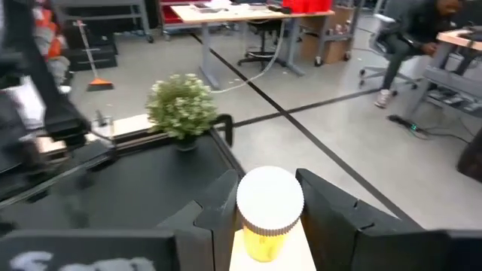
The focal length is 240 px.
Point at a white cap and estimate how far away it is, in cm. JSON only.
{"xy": [269, 199], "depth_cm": 9.6}
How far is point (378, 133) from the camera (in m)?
2.246
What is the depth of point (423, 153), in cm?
204.4
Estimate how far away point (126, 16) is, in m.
3.980
